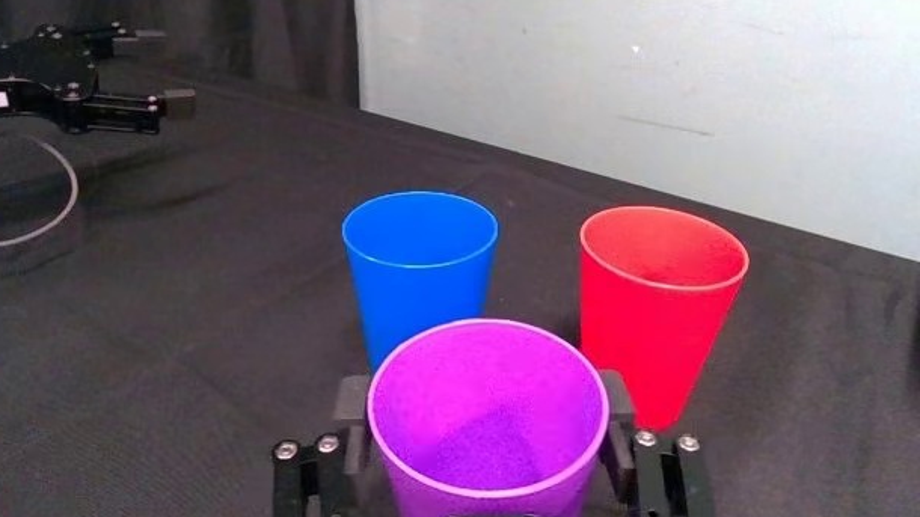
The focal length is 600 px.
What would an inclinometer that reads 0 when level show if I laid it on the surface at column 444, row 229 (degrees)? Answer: About 87°.
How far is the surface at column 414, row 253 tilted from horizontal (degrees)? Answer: About 89°.
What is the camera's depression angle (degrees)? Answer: About 32°.
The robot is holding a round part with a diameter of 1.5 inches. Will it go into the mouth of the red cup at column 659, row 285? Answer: Yes.
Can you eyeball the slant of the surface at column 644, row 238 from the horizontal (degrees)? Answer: About 88°.
